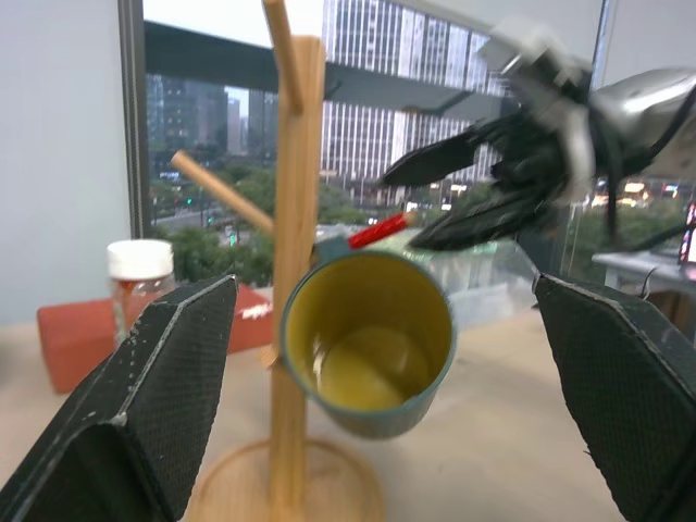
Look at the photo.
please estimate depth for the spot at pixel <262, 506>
Close to 0.250 metres.

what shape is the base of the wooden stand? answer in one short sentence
the base is a flat, round disc.

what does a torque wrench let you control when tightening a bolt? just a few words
how much turning force is applied

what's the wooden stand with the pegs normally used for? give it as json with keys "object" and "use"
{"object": "wooden stand with pegs", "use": "hanging mugs or cups"}

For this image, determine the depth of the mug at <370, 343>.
Maybe 0.241 metres.

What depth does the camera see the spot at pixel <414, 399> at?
I'd estimate 0.175 metres.

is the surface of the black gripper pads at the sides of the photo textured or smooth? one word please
textured

